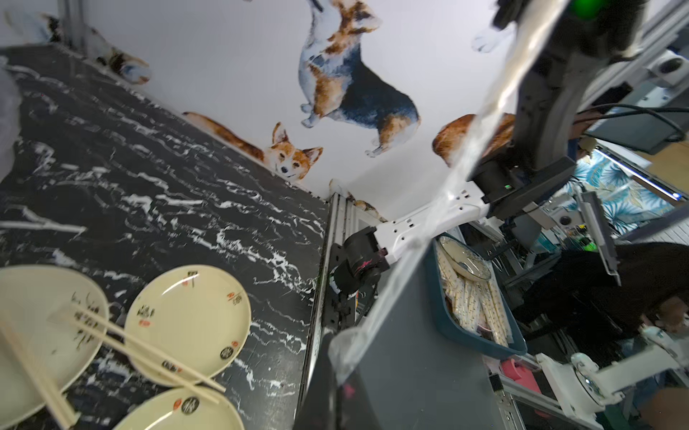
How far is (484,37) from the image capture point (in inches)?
19.55

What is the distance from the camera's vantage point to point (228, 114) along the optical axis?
0.65 metres

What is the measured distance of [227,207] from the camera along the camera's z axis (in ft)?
1.63

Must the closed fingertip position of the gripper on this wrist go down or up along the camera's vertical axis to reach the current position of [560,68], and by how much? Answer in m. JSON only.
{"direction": "up", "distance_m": 0.166}

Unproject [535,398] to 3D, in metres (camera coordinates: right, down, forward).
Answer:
(0.520, 0.462, 0.630)

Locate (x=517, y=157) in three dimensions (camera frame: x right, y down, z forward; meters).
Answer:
(0.252, -0.069, 0.336)

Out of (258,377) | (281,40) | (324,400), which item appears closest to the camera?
(324,400)

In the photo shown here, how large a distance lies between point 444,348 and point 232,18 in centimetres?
86.4

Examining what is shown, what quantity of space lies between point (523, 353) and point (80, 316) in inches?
32.73

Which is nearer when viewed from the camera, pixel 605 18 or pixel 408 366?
pixel 605 18

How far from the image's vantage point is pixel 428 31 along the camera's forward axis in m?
0.50

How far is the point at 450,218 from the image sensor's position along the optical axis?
0.41m

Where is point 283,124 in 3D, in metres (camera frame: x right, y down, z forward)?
(-0.144, -0.216, 0.651)

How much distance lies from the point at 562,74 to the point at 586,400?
0.89 m

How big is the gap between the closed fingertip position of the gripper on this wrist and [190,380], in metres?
0.30

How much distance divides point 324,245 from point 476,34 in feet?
1.75

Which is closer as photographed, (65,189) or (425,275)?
(65,189)

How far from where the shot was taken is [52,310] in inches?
10.61

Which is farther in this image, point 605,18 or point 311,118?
point 311,118

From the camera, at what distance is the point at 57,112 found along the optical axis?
42.2 cm

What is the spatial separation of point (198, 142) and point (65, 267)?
0.35 m

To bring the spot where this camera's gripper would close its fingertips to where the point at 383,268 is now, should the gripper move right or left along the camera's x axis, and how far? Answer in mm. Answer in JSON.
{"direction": "right", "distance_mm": 80}

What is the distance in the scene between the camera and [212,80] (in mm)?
603

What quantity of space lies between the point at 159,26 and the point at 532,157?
0.77 metres

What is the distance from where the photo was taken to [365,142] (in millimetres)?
651

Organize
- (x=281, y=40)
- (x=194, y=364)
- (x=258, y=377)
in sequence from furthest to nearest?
(x=281, y=40) > (x=258, y=377) > (x=194, y=364)

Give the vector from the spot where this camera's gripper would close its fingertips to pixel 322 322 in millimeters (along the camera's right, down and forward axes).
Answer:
(-27, 147, 355)
